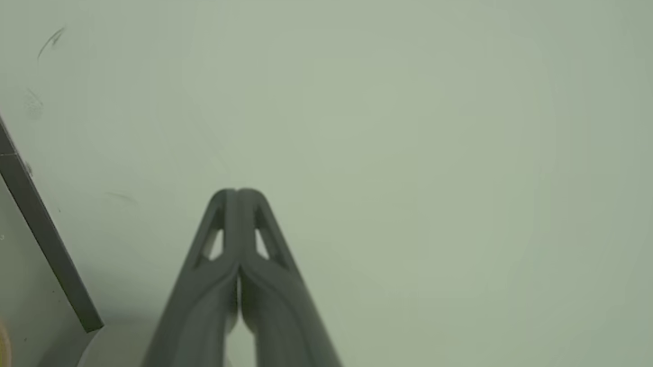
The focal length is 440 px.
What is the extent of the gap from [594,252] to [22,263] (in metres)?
0.960

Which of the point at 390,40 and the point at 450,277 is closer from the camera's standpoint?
the point at 390,40

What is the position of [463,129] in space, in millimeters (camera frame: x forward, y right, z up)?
(632, 183, 74)

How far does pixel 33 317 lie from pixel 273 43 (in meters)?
0.666

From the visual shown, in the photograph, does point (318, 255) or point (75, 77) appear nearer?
point (75, 77)

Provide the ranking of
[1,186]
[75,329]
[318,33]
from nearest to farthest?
1. [318,33]
2. [1,186]
3. [75,329]

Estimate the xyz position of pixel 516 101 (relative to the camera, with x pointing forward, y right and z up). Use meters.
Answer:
(0.606, 0.242, 0.106)

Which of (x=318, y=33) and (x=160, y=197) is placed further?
(x=160, y=197)

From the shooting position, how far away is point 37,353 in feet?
2.432

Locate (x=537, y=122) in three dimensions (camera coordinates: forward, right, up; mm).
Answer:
(624, 274, 80)

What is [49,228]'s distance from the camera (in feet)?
2.432

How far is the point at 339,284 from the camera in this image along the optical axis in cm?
81.5

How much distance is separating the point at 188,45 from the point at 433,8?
1.009 feet

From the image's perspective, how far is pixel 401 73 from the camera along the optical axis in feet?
1.923

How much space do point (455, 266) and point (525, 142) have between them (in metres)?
0.246

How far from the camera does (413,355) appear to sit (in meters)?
0.932

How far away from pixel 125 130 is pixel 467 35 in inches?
19.21

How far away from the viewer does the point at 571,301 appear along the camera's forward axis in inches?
32.19

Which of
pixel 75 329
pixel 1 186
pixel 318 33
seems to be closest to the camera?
pixel 318 33

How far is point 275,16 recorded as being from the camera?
0.539m

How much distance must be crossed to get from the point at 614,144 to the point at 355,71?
0.358m

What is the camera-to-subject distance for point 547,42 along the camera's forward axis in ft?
1.847

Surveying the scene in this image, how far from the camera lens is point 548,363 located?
0.924 meters
